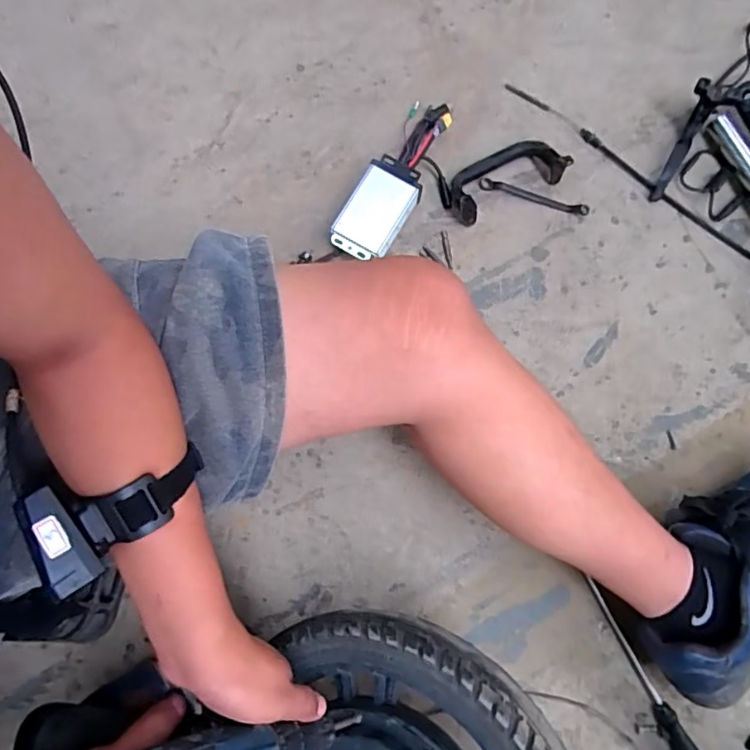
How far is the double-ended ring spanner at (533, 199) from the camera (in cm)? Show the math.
Endpoints: (478, 182), (589, 212)
True size ≈ 14.4 cm
Size in pixels = √((589 - 478)² + (212 - 182)²) = 115 px
Focal length ≈ 560 px
Depth = focal length × true size / size in pixels = 560 × 14.4 / 115 = 70.1 cm
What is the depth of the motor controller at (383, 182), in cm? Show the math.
Endpoints: (446, 103), (350, 256)
True size ≈ 22.1 cm
Size in pixels = √((446 - 350)² + (256 - 103)²) = 181 px
Depth = focal length × true size / size in pixels = 560 × 22.1 / 181 = 68.4 cm
